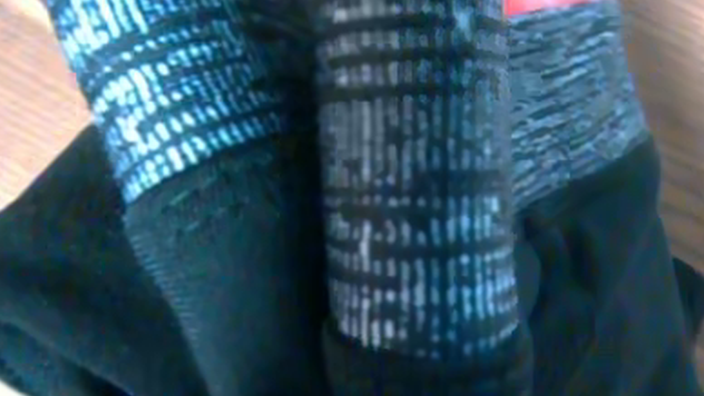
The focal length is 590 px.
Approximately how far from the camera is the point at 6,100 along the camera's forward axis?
274 mm

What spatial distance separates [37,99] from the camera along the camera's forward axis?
0.273 metres

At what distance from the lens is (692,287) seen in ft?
0.777

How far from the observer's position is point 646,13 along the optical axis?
0.837ft

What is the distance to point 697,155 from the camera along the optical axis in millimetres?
248

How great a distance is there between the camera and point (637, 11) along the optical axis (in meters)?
0.256

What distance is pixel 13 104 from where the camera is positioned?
27.4cm

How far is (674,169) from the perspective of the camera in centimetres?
24.8

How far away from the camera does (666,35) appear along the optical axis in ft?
0.832
